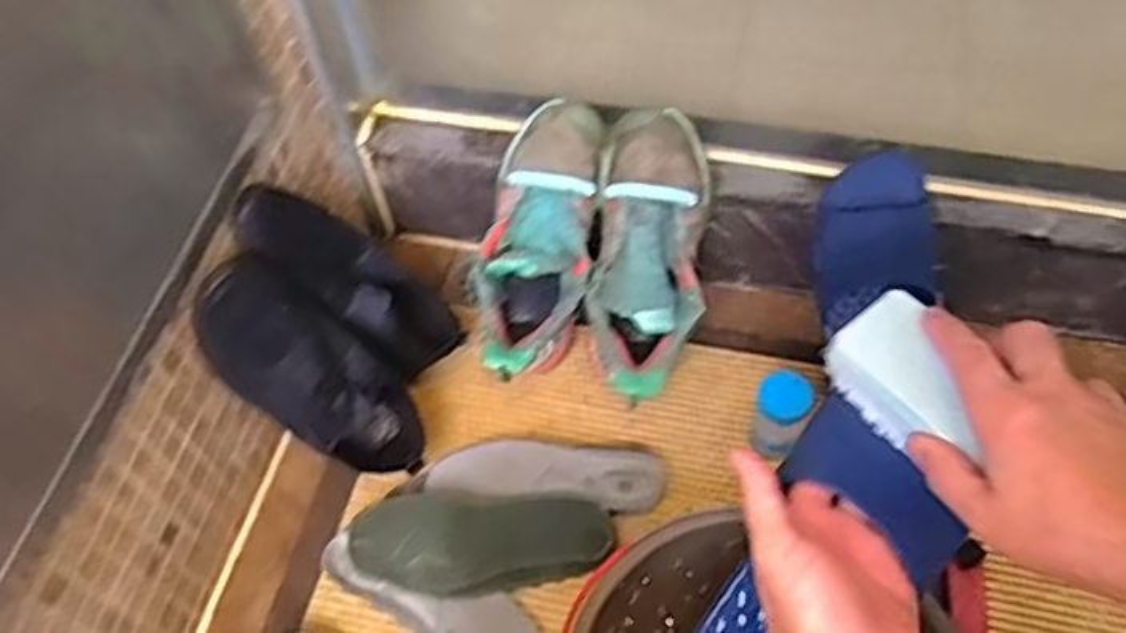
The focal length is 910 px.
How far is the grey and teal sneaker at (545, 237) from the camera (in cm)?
89.9
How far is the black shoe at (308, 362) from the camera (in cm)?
82.5
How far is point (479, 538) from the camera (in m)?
0.816
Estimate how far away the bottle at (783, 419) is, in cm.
86.8
